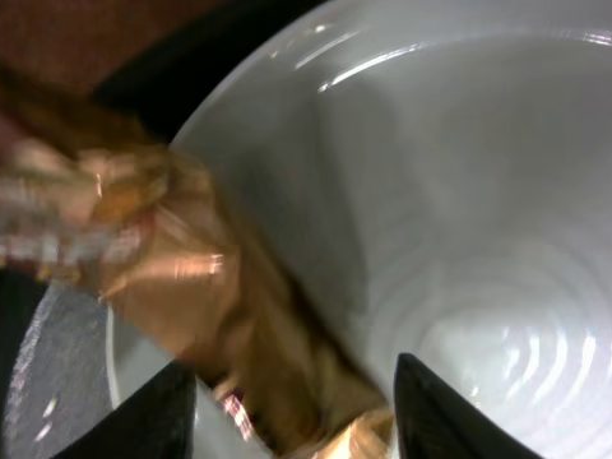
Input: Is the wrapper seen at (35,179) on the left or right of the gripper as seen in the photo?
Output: left
